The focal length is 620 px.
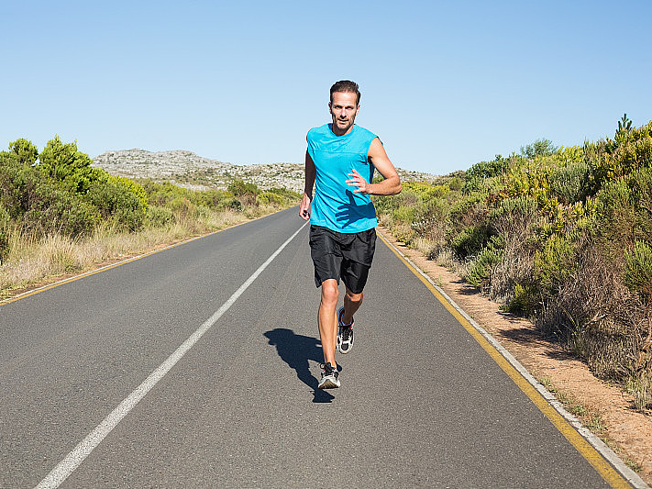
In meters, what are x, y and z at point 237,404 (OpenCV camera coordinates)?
(-0.70, 1.26, 4.91)

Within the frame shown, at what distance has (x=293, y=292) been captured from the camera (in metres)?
10.6

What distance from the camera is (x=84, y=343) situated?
271 inches

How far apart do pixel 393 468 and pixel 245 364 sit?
260 centimetres

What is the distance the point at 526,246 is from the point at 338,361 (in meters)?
5.70

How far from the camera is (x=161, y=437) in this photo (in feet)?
13.9

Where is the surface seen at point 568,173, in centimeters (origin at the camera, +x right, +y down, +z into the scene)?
(443, -129, 1140)

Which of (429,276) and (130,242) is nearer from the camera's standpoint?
(429,276)

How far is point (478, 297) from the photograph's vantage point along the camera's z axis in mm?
10322

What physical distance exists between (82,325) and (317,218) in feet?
14.0

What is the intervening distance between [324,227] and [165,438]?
79.0 inches

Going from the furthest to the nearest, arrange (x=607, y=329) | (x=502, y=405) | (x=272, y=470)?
(x=607, y=329) > (x=502, y=405) > (x=272, y=470)

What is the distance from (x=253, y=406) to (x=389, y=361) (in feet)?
5.98

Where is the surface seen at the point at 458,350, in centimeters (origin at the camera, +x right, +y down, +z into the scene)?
(143, 114, 673)

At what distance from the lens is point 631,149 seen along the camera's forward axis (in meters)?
9.37

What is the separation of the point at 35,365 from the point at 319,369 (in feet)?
9.03

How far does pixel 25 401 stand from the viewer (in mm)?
4945

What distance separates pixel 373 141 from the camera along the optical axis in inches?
190

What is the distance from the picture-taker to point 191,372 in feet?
19.0

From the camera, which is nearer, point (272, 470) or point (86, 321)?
point (272, 470)

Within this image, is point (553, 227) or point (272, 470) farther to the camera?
point (553, 227)

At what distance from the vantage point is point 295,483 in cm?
357

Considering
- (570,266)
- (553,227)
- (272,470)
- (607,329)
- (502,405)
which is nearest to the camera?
(272,470)
